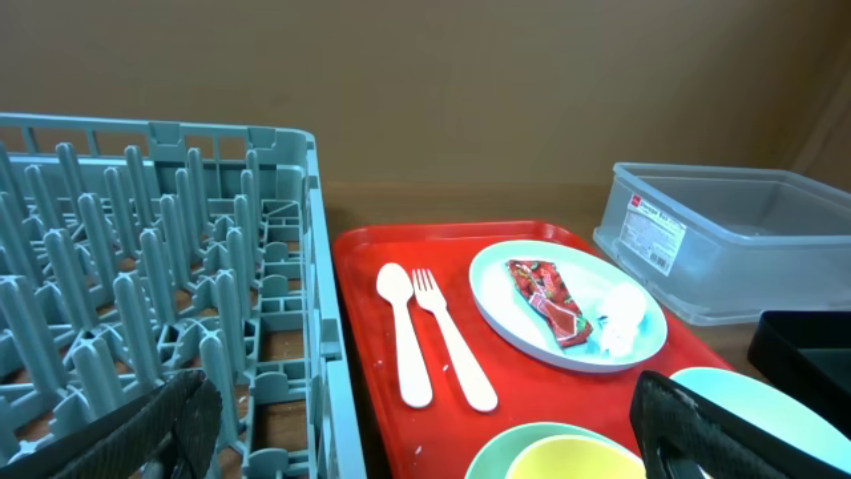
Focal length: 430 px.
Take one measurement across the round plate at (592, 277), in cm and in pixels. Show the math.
Actual size ≈ 18.0 cm
Edges: (469, 269), (661, 345)
Apparent size = √((661 − 469)² + (345 − 269)²) = 206 px
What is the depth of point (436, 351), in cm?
34.4
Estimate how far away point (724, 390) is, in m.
0.299
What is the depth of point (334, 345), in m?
0.216
